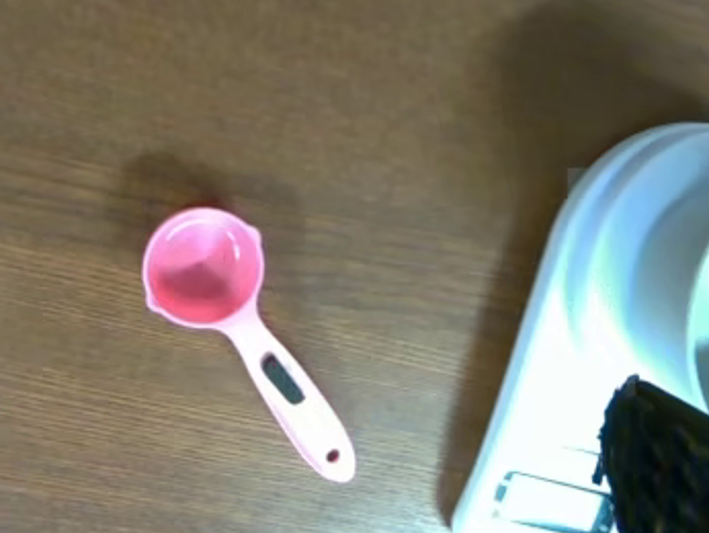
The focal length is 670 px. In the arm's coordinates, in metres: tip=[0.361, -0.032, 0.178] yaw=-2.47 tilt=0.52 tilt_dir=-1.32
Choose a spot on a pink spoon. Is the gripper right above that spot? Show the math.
Pink spoon: pixel (203, 265)
Spot straight below the gripper: (200, 264)
Error right in the picture ~ 0.002 m
Error up in the picture ~ -0.001 m
Picture right, in the arm's axes = (cos(yaw), sin(yaw)) = (cos(-2.47), sin(-2.47)) = (-0.783, -0.622)
Picture up, in the arm's axes = (-sin(yaw), cos(yaw)) = (0.622, -0.783)
Move = error right * picture right + error up * picture up = 0.002 * (-0.783, -0.622) + (-0.001) * (0.622, -0.783) = (-0.002, 0.000) m
New position = tip + move = (0.361, -0.032) + (-0.002, 0.000) = (0.359, -0.032) m
Length of the move = sqrt((-0.002)**2 + 0.000**2) = 0.002 m
Lined up (within 0.02 m)? 0.002 < 0.02, so yes
